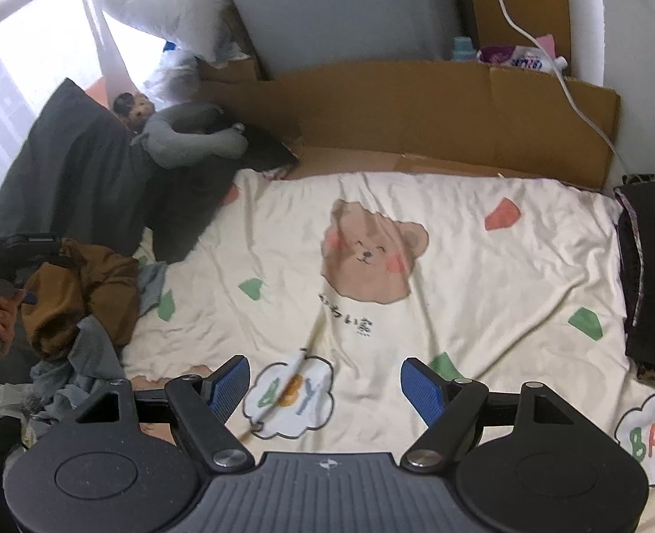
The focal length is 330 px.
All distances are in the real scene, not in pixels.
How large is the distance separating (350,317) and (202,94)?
75.2 centimetres

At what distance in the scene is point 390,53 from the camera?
56.7 cm

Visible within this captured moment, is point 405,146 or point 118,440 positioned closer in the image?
point 118,440

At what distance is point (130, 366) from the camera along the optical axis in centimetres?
53.8

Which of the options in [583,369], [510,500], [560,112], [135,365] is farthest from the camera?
[135,365]

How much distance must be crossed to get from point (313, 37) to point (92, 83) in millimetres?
610

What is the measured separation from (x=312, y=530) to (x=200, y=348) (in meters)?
0.531

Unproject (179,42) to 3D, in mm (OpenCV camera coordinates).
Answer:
(-373, -572, 624)

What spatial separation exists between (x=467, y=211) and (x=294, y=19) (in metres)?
0.557

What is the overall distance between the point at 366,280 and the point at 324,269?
72mm

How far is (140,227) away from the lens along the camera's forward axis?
0.711 metres

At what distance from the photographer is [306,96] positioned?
725 millimetres

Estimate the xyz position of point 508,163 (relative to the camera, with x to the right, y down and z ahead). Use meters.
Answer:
(0.362, -0.211, 0.567)

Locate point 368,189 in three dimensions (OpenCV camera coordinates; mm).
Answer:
(79, -152, 628)

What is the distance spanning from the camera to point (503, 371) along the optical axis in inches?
13.77

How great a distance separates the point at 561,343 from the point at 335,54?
69.6 cm

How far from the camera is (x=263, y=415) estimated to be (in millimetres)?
411

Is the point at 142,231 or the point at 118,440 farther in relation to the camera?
the point at 142,231

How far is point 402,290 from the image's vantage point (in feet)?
1.547

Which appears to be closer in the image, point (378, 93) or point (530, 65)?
point (530, 65)

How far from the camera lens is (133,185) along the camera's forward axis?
0.670m

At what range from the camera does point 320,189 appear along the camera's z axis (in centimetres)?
66.7

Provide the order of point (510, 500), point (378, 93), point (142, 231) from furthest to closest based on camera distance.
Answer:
point (142, 231) → point (378, 93) → point (510, 500)
